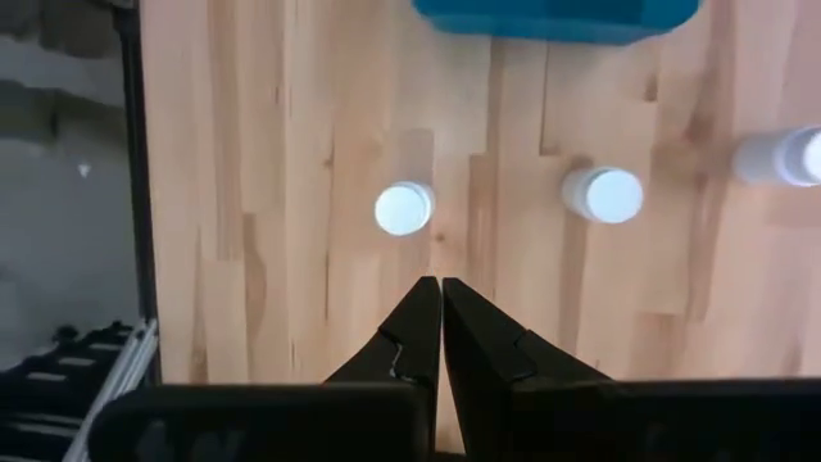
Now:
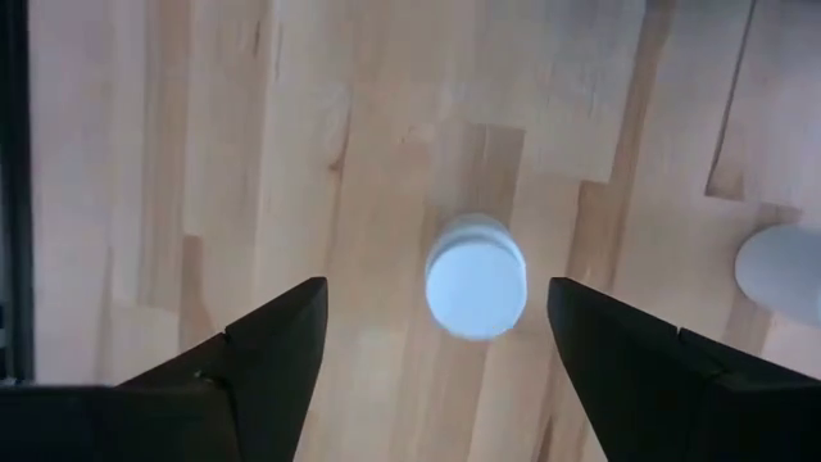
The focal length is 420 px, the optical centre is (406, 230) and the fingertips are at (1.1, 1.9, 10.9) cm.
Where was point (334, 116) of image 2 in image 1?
[324, 133]
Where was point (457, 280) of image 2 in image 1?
[391, 208]
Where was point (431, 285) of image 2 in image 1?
[379, 212]
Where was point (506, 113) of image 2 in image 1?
[421, 122]
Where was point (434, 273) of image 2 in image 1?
[379, 206]
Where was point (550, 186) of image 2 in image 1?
[452, 160]
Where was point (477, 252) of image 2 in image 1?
[400, 192]
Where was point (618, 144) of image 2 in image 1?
[487, 131]
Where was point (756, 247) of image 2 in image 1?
[568, 180]
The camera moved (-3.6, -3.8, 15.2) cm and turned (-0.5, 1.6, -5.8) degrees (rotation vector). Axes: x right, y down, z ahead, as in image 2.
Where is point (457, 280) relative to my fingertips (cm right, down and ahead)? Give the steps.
Same point in image 1: (391, 208)
Lens distortion: small
Without the rotation = (391, 208) rotated by (0.5, -1.6, 5.8) degrees = (382, 202)
Shift in y = 202 - 280 = -78 px
Pixels from centre = 202 - 230 = -28 px
Depth = (focal length * move down - pixels from centre * move ahead) / shift = (420 * (-3.8) - (-28) * 15.2) / (-78) = (-1596 - (-425.6)) / (-78) = -1170.4 / (-78) = 15.0 cm
Right of the camera = (x - centre x) * depth / focal length = (457 - 406) * 15.0 / 420 = 1.8 cm
Down from the camera = (y - centre y) * depth / focal length = (280 - 230) * 15.0 / 420 = 1.8 cm
Offset = (right, down, depth) - fingertips = (1.8, 1.8, 15.0) - (1.1, 1.9, 10.9) = (0.7, -0.1, 4.1) cm
Is that point where the fingertips would close? no
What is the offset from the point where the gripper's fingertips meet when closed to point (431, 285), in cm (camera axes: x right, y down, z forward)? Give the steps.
Same point in image 1: (379, 212)
Lens distortion: small
Without the rotation = (379, 212) rotated by (0.5, -1.6, 5.8) degrees = (369, 205)
Shift in y = 205 - 285 = -80 px
Pixels from centre = 205 - 230 = -25 px
Depth = (focal length * move down - pixels from centre * move ahead) / shift = (420 * (-3.8) - (-25) * 15.2) / (-80) = (-1596 - (-380)) / (-80) = -1216 / (-80) = 15.2 cm
Right of the camera = (x - centre x) * depth / focal length = (431 - 406) * 15.2 / 420 = 0.9 cm
Down from the camera = (y - centre y) * depth / focal length = (285 - 230) * 15.2 / 420 = 2.0 cm
Offset = (right, down, depth) - fingertips = (0.9, 2.0, 15.2) - (1.1, 1.9, 10.9) = (-0.2, 0.1, 4.3) cm
Is that point where the fingertips would close? no
